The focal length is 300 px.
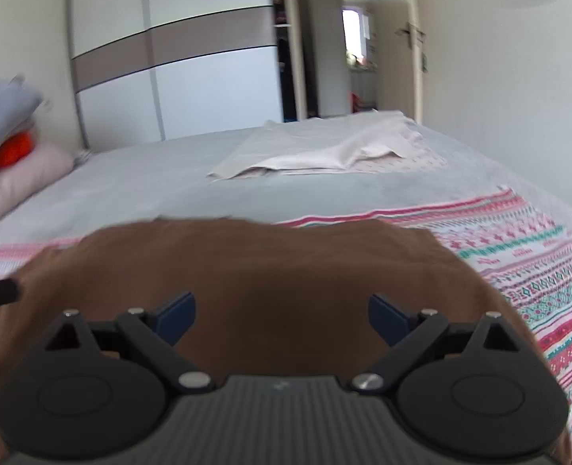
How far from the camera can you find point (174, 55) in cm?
166.0

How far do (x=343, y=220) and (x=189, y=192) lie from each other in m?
0.34

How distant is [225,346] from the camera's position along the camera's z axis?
0.20m

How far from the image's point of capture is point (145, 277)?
10.14 inches

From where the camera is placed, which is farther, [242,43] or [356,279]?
[242,43]

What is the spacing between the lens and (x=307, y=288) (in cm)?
23.3

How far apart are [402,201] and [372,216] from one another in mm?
82

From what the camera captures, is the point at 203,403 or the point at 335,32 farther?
the point at 335,32

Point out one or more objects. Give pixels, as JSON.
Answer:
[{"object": "beige cloth", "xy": [317, 148]}]

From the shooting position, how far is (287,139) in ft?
2.91

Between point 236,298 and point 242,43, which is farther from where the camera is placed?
point 242,43

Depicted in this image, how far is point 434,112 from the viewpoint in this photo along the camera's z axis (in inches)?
65.09

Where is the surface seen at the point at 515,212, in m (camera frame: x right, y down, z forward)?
(0.389, -0.032, 0.389)

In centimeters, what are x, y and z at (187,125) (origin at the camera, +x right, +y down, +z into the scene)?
(-69.6, -75.8, 191.6)

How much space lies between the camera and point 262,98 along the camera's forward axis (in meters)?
1.85

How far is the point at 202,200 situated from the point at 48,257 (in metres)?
0.31

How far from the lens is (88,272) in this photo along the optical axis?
0.838 feet

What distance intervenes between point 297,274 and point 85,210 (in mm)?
615
